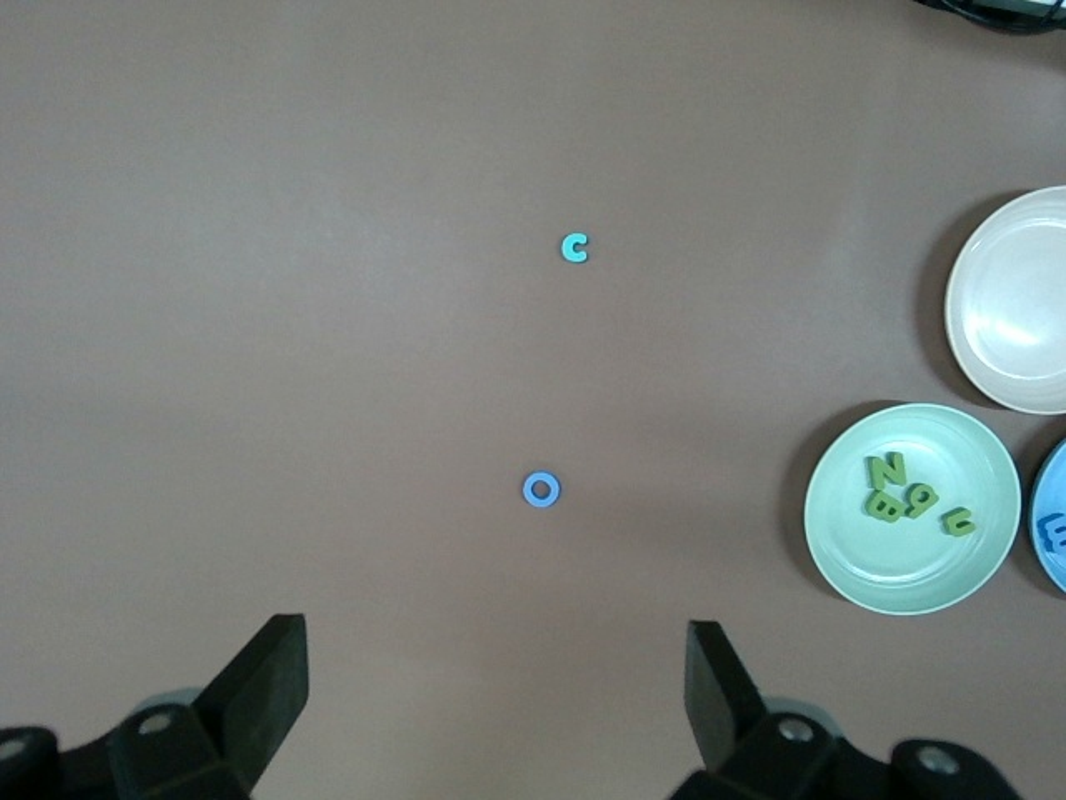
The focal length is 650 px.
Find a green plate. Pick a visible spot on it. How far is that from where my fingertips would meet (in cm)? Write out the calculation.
Where the fingertips would meet: pixel (497, 651), depth ≈ 16.4 cm
Green plate: pixel (920, 562), depth ≈ 60.7 cm
Ahead = object depth − fingertip depth = 60.7 − 16.4 = 44.3 cm
Right of the fingertips ≈ 37.2 cm
Down from the fingertips ≈ 8.5 cm
Straight-line distance = √(ahead² + right² + down²) = √(44.3² + 37.2² + 8.5²) = 58.5 cm
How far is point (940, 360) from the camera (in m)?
0.590
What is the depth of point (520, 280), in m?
0.578
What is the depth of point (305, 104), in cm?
55.8
